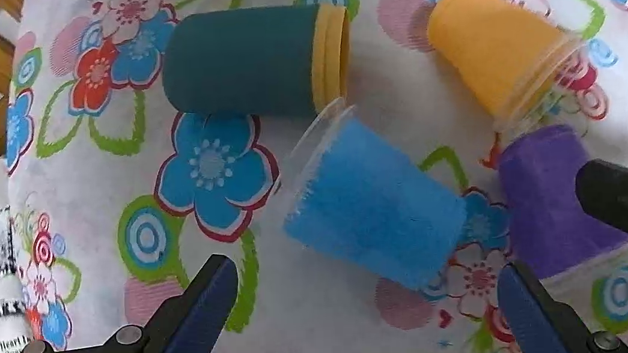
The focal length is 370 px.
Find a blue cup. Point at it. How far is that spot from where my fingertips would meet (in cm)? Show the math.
Where the fingertips would meet: at (363, 255), depth ≈ 13.1 cm
Blue cup: at (377, 200), depth ≈ 15.0 cm
Ahead = object depth - fingertip depth = 15.0 - 13.1 = 1.9 cm
Right of the fingertips ≈ 0.5 cm
Down from the fingertips ≈ -1.8 cm
Total distance = sqrt(ahead^2 + right^2 + down^2) = sqrt(1.9^2 + 0.5^2 + (-1.8)^2) = 2.7 cm
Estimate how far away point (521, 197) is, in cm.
16.9
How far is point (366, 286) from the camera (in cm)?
19.9
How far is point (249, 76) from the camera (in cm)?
18.3
